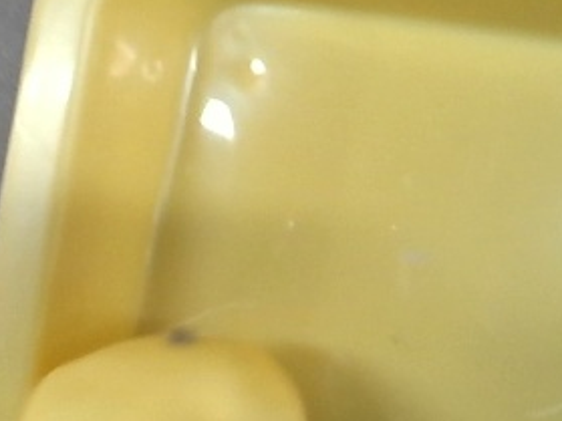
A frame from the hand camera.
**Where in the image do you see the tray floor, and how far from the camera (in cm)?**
(508, 359), 16.3 cm

